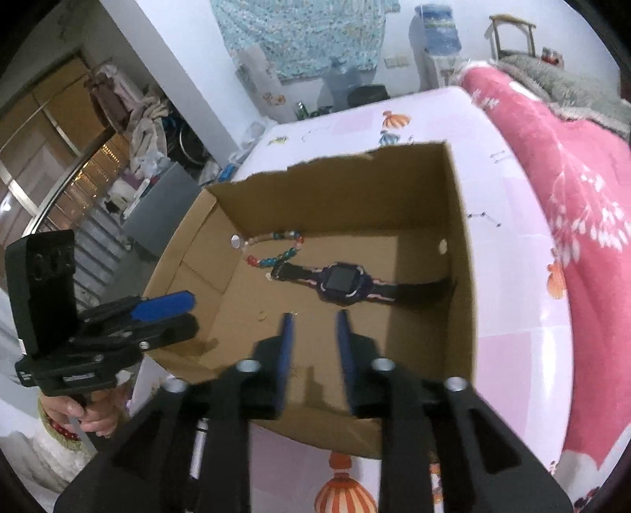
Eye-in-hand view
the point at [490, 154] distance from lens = 0.26 meters.
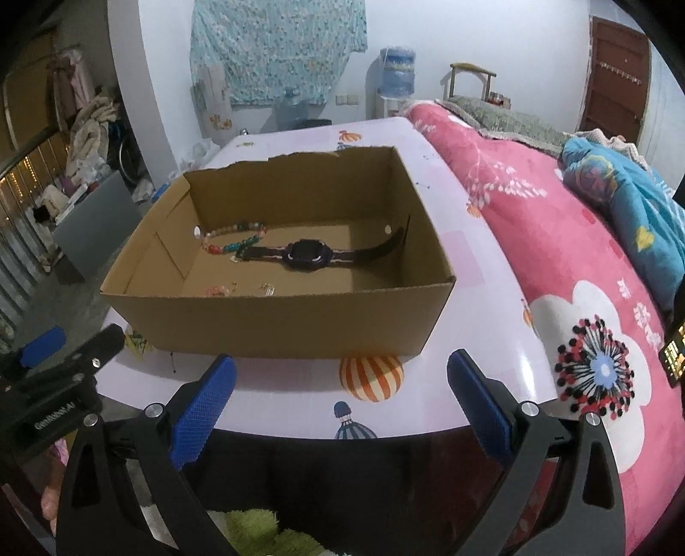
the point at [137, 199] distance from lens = 1.43 meters.
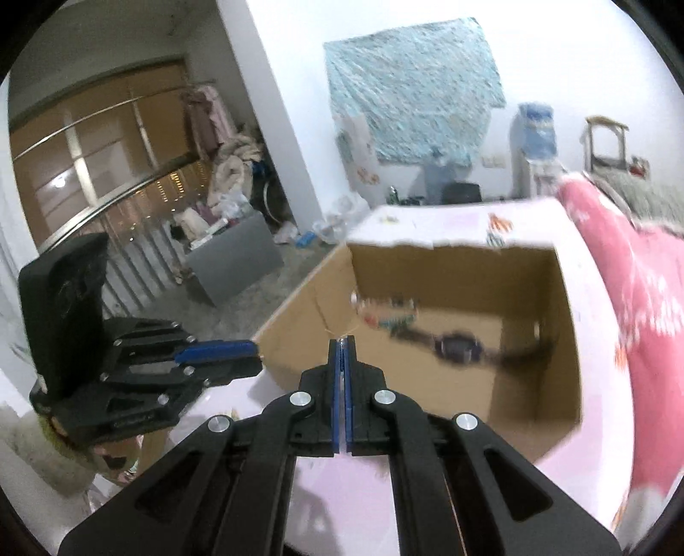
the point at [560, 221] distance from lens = 0.42 meters.
